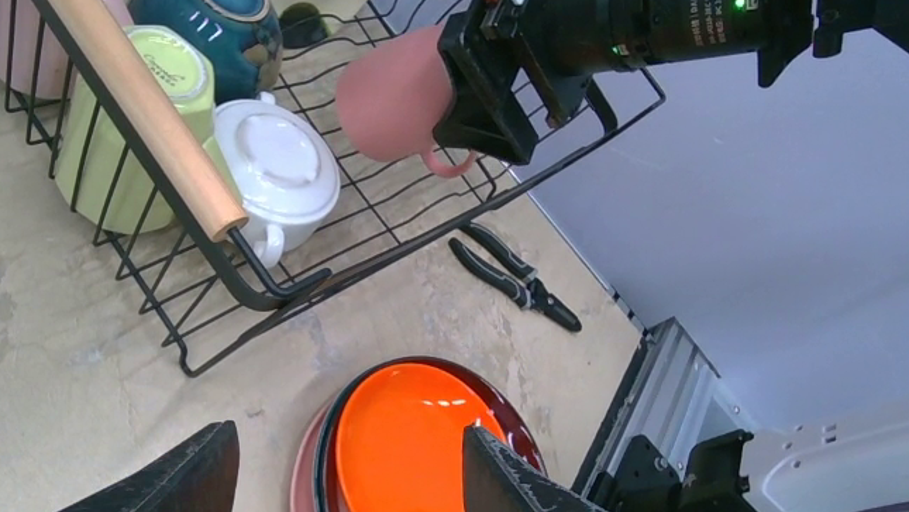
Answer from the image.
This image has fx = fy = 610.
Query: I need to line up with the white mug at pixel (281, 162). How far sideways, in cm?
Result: Left by 6.1 cm
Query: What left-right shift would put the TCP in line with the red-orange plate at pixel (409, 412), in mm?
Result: Right by 30 mm
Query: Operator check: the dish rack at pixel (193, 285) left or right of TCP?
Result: Left
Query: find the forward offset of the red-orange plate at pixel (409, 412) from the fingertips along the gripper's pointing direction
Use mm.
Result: ~177 mm
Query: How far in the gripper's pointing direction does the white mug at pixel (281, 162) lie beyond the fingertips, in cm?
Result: ~29.3 cm
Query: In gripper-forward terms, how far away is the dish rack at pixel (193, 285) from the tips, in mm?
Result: ~233 mm
